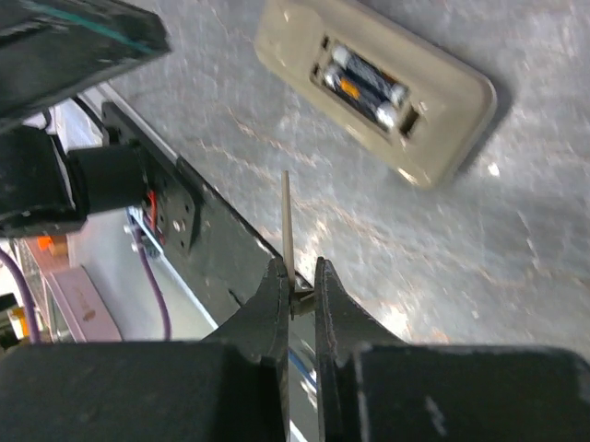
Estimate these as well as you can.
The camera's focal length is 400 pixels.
spatial distance the remote at (376, 83) to point (298, 122) ... 8 centimeters
the remote at (376, 83) depth from viewpoint ... 17 centimeters
camera range to point (165, 332) ... 43 centimeters
